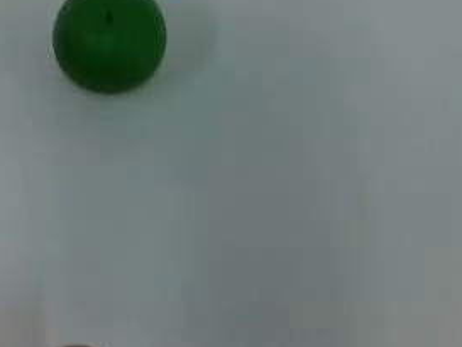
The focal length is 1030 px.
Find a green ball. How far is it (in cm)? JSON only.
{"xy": [110, 26], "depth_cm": 38.8}
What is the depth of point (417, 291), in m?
0.39
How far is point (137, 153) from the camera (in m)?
0.41
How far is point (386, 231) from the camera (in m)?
0.40
